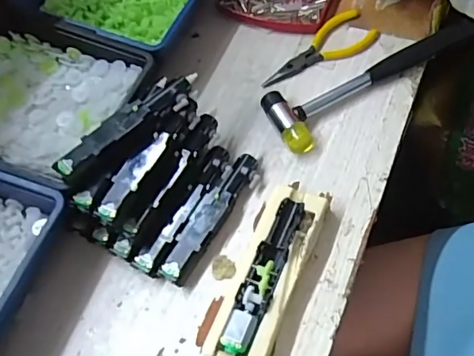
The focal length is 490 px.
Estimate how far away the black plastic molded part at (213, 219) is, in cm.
40.3
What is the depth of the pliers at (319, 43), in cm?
49.1
